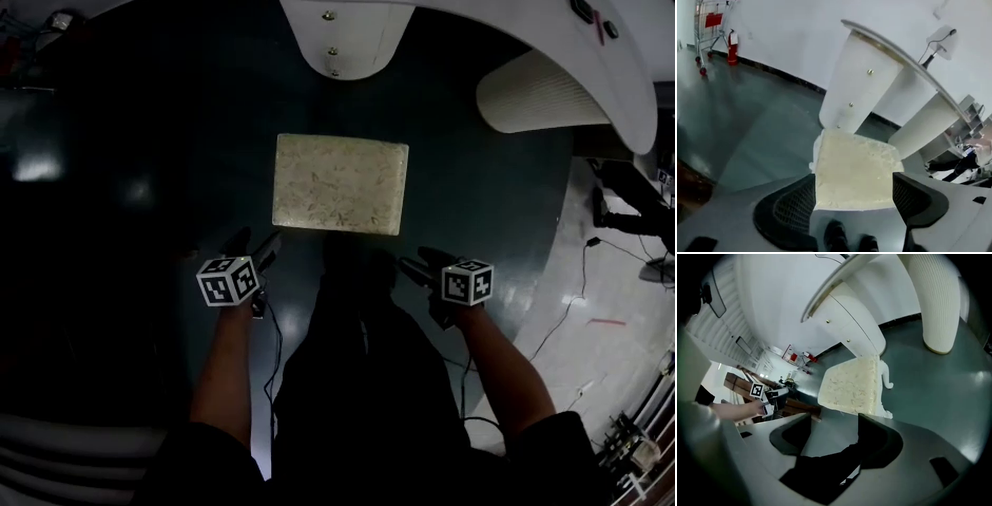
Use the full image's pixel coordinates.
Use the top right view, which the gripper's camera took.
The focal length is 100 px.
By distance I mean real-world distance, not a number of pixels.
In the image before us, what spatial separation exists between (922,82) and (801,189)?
4.184 ft

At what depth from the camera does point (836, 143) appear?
33.8 cm

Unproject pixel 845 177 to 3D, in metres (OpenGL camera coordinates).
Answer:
(0.029, -0.147, -0.273)

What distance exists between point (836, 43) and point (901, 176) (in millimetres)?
1091

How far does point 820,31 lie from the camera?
759 millimetres

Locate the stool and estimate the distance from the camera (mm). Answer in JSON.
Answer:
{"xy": [853, 172], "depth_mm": 287}

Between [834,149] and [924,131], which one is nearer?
[834,149]

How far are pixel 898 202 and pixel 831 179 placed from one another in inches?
8.76

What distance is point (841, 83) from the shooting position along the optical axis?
56.7cm

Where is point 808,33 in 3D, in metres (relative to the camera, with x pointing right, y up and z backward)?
(-0.284, 0.884, -0.785)

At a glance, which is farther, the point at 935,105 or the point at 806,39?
the point at 806,39

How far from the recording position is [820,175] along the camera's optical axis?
10.47 inches

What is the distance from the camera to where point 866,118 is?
120.1 centimetres

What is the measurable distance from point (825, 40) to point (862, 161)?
3.462 ft

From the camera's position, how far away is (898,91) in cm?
93.7

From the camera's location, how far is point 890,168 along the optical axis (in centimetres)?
31.9

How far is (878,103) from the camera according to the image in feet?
3.600

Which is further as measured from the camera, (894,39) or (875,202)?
(894,39)
